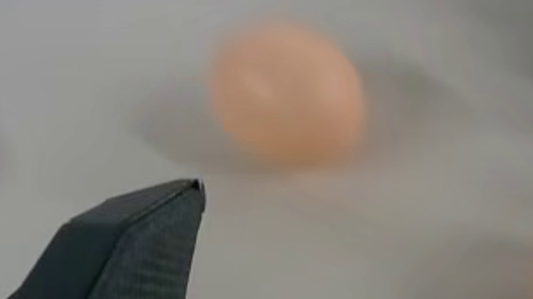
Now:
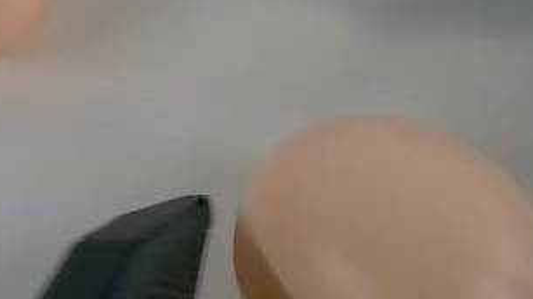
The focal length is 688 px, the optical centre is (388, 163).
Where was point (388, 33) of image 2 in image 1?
out of view
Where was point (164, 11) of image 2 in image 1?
[410, 141]
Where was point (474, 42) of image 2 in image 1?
out of view
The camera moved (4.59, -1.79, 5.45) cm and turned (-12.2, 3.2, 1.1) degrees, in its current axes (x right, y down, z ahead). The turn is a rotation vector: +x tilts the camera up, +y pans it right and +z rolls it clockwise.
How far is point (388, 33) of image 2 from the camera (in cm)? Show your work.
Same point in image 1: out of view, so can't triangulate
Depth by eye: about 15.2 cm
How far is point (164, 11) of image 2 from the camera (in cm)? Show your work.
Same point in image 1: (410, 141)
Lens distortion: small
With the camera's turn undone = (410, 141) rotated by (12.2, -3.2, -1.1) degrees = (370, -9)
Parallax in x = 370 - 164 = 206 px
Pixels from centre = 370 - 388 = -18 px
Depth = (focal length * move right - pixels from centre * move ahead) / parallax = (688 * 4.59 - (-18) * 5.45) / 206 = (3157.92 - (-98.1)) / 206 = 3256.02 / 206 = 15.8 cm
